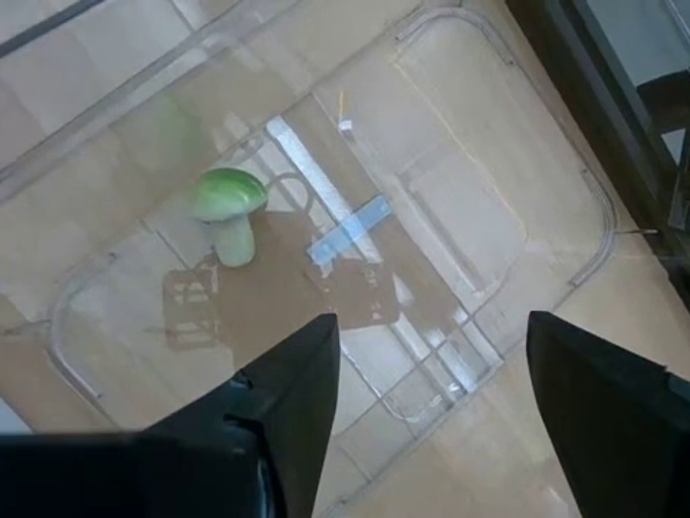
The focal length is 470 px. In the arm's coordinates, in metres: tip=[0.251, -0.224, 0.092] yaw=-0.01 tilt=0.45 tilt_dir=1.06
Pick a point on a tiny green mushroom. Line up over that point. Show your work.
Tiny green mushroom: pixel (232, 194)
Going straight down, the gripper lands at: (358, 309)
Error right in the picture ~ -0.050 m
Error up in the picture ~ 0.042 m
Picture right, in the arm's axes = (cos(yaw), sin(yaw)) = (cos(-0.01), sin(-0.01)) = (1.000, -0.010)
Picture up, in the arm's axes = (-sin(yaw), cos(yaw)) = (0.010, 1.000)
Move = error right * picture right + error up * picture up = -0.050 * (1.000, -0.010) + 0.042 * (0.010, 1.000) = (-0.050, 0.043) m
Goal = tip + move = (0.251, -0.224) + (-0.050, 0.043) = (0.201, -0.181) m
Distance to move = sqrt((-0.050)**2 + 0.043**2) = 0.066 m
Lined up before the move (within 0.02 m)? 0.066 >= 0.02, so no
